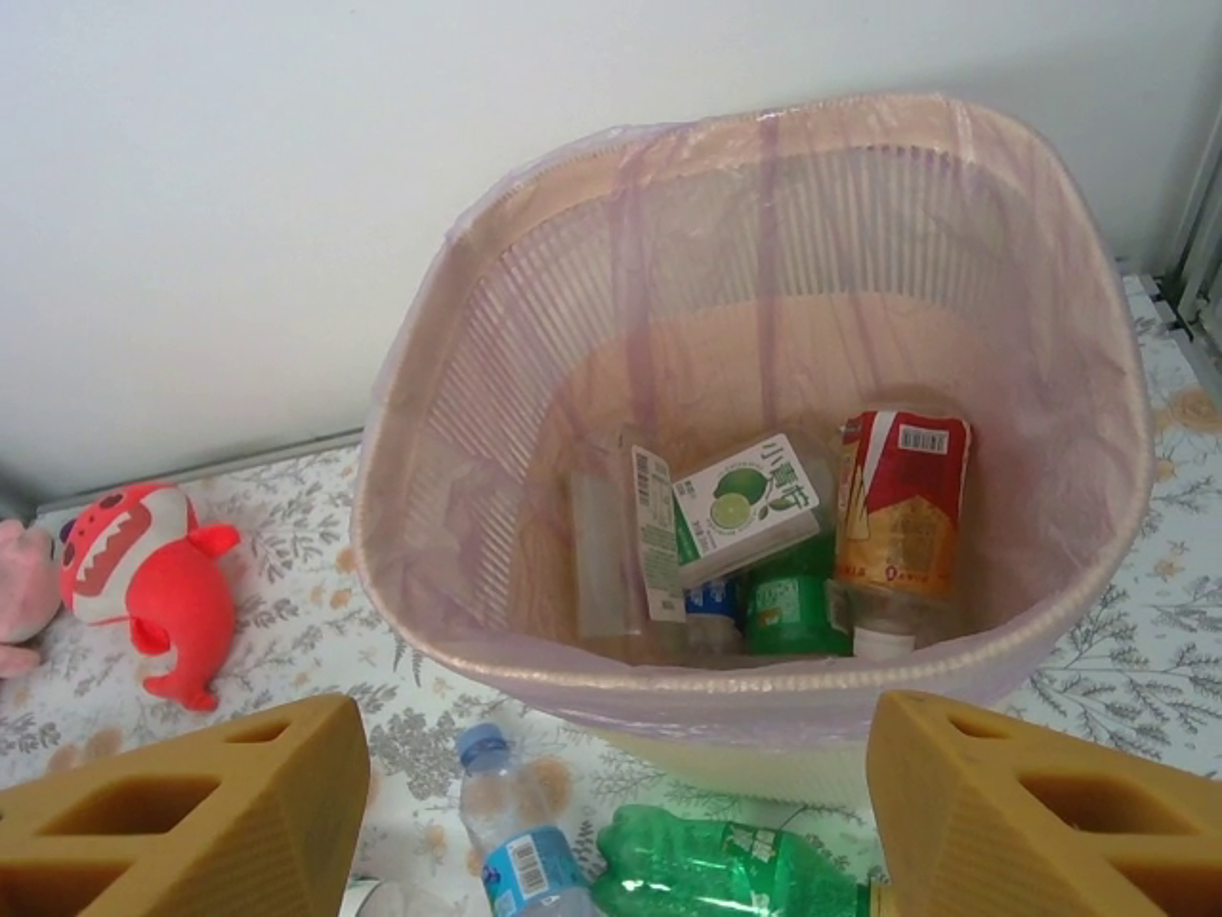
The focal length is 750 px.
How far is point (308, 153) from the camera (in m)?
0.54
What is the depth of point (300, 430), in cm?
81.0
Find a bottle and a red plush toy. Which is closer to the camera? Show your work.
Bottle: pixel (531, 877), depth ~ 39.5 cm
Red plush toy: pixel (142, 554), depth ~ 63.2 cm
Depths: 39.5 < 63.2
Closer to the camera: bottle
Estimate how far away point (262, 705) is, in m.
0.60
